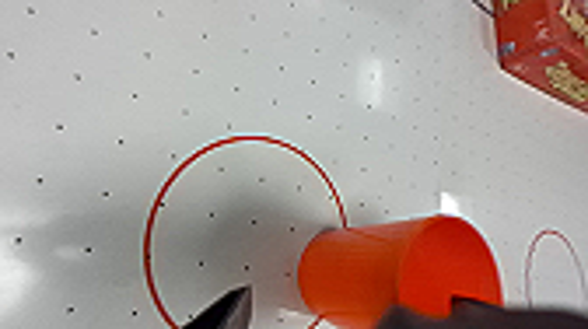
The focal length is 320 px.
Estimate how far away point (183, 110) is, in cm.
17.3
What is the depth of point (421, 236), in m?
0.172
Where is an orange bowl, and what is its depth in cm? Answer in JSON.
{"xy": [397, 271], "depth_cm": 12.3}
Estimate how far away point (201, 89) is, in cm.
18.0
